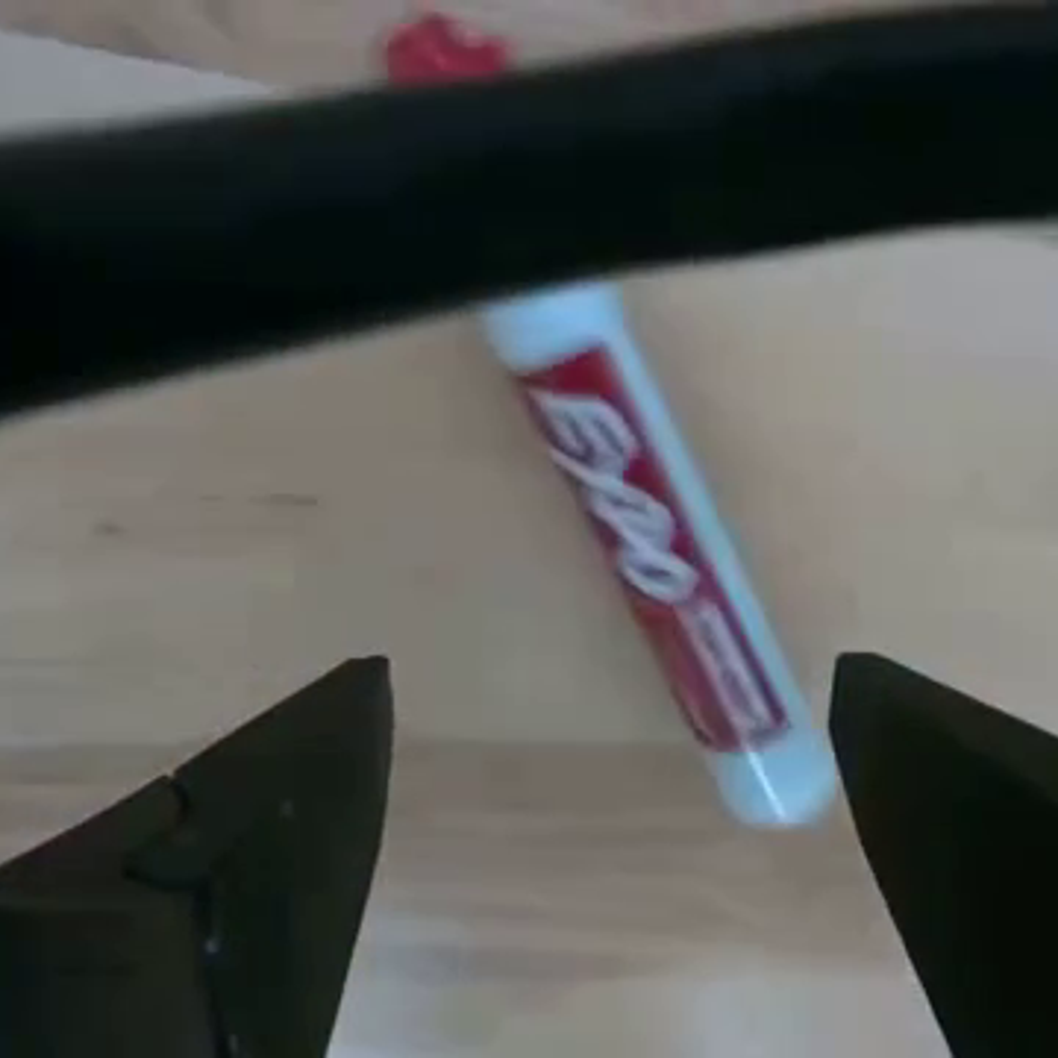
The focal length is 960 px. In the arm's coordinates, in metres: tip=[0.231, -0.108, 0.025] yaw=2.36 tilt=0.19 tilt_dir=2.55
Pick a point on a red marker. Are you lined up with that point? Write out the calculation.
Red marker: pixel (653, 577)
Where the gripper would land: (553, 584)
Error right in the image: about 0.013 m
Error up in the image: about 0.003 m
Image right, in the arm's axes = (cos(yaw), sin(yaw)) = (cos(2.36), sin(2.36)) = (-0.710, 0.704)
Image up, in the arm's axes = (-sin(yaw), cos(yaw)) = (-0.704, -0.710)
Move = error right * image right + error up * image up = 0.013 * (-0.710, 0.704) + 0.003 * (-0.704, -0.710) = (-0.011, 0.007) m
Target = tip + move = (0.231, -0.108) + (-0.011, 0.007) = (0.220, -0.101) m
Distance to move = sqrt((-0.011)^2 + 0.007^2) = 0.013 m
Lined up (within 0.02 m)? 0.013 < 0.02, so yes
